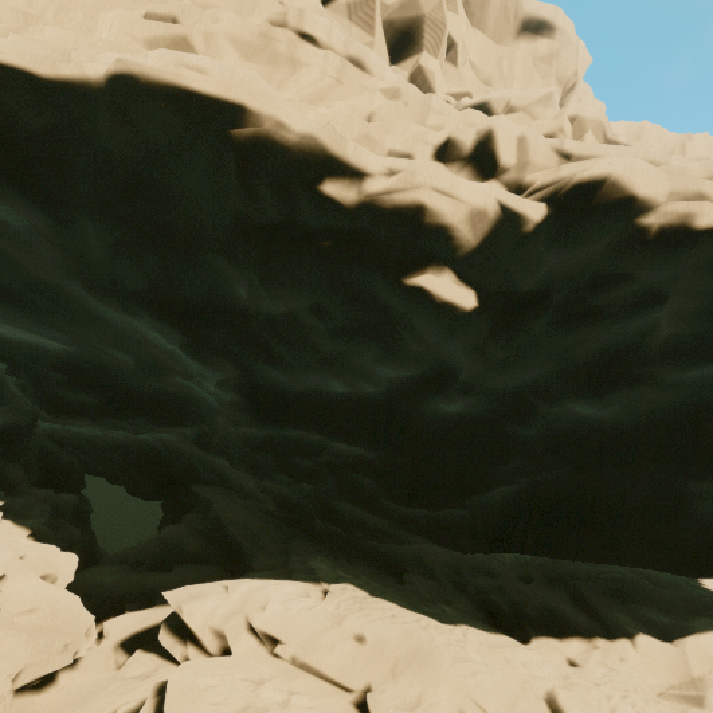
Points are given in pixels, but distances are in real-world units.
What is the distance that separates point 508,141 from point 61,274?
8.76 metres

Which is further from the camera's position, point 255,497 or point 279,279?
point 255,497

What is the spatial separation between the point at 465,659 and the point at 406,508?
390 centimetres

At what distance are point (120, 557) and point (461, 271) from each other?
43.5ft

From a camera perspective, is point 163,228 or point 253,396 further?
point 253,396

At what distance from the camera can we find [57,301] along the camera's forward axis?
29.6ft

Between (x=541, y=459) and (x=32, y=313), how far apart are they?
11930 millimetres

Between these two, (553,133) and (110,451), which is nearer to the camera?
(553,133)

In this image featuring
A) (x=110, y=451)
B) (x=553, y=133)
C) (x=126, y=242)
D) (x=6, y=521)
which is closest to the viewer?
(x=126, y=242)

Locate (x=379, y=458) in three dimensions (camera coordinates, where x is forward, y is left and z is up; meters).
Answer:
(9.75, -0.52, -2.34)

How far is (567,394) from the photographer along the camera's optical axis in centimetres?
921

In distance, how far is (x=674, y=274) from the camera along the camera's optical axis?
22.8 ft

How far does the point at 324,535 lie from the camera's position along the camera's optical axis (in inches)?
530

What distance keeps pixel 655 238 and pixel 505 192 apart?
7.76ft

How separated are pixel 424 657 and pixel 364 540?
20.9 ft

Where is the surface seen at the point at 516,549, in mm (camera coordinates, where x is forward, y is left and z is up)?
(11442, -4280, -5194)

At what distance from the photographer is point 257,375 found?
30.6 ft

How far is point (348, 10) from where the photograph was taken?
17.2 meters

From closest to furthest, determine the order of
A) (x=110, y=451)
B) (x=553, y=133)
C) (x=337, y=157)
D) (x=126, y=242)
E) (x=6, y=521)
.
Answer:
(x=337, y=157), (x=126, y=242), (x=6, y=521), (x=553, y=133), (x=110, y=451)

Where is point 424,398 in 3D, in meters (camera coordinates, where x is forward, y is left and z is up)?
(8.87, -1.41, -0.87)

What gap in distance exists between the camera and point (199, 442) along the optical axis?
12669 millimetres

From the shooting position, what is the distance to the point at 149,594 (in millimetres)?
9768

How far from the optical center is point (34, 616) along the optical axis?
242 inches
